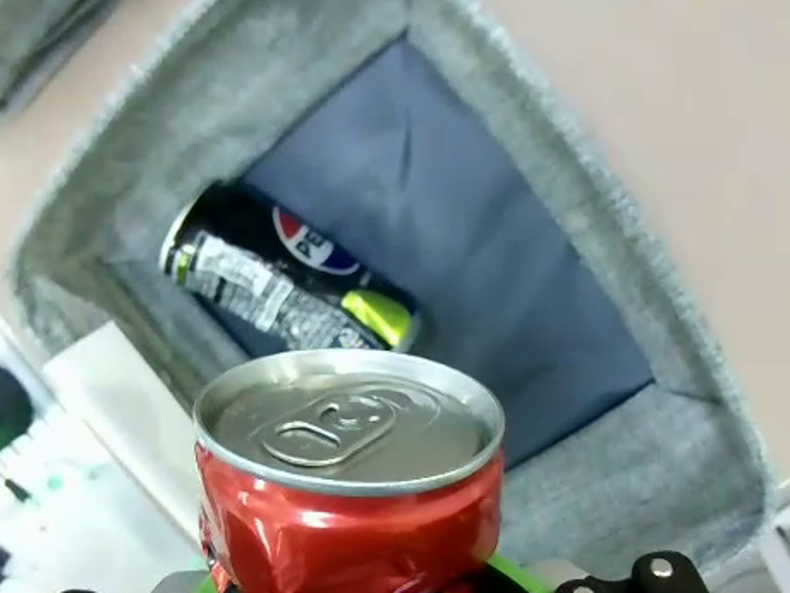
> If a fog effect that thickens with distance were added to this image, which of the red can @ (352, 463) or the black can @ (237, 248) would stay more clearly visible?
The red can
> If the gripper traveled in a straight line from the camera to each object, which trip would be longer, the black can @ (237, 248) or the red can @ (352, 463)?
The black can
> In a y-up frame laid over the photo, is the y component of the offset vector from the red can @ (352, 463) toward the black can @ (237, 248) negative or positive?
Positive
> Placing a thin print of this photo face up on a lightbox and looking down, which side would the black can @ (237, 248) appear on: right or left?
Left
